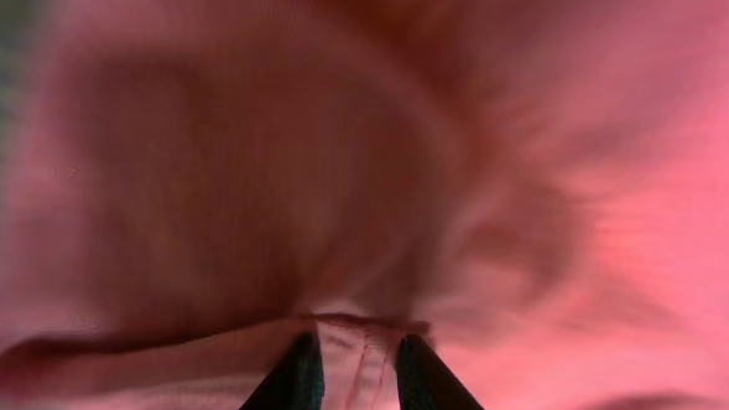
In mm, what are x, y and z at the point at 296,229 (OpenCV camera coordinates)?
(-18, 7, 105)

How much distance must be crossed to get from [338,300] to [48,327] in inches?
3.03

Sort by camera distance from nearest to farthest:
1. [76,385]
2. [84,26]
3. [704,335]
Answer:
[84,26]
[76,385]
[704,335]

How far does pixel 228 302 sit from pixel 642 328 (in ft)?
0.42

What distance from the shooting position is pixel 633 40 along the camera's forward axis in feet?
0.33

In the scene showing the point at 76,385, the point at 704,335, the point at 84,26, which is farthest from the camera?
the point at 704,335

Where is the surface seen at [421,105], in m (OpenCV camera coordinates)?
(0.014, -0.025, 0.100)

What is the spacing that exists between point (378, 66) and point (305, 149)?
0.088 feet

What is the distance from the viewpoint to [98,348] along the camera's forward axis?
107 millimetres

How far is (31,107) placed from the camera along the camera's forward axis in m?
0.09

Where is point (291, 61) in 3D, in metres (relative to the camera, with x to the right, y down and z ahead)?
(-0.017, -0.033, 0.094)

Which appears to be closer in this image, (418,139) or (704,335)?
(418,139)

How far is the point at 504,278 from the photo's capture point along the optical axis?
0.377 feet

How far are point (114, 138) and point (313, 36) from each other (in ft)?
0.17

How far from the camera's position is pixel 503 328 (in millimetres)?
120

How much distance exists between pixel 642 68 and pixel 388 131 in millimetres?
67

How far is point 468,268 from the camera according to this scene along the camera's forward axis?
0.369 feet

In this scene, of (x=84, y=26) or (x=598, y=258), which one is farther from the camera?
(x=598, y=258)

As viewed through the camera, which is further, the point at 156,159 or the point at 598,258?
the point at 598,258

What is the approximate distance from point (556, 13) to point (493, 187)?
44 millimetres

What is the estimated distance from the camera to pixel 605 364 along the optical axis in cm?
12.9

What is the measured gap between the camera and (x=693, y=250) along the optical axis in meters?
0.12

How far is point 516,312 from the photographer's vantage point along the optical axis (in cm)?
11.9
